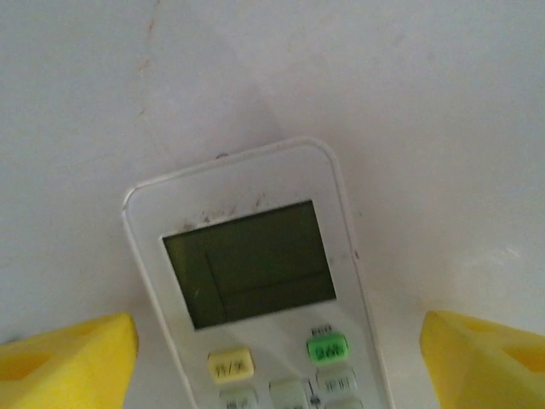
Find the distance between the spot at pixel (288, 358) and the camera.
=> roughly 8.9cm
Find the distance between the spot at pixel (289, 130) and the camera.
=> roughly 9.0cm
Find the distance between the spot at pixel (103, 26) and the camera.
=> roughly 8.6cm
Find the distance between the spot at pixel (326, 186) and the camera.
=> roughly 7.9cm
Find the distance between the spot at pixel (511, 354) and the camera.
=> roughly 6.9cm
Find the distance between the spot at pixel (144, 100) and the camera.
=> roughly 9.0cm
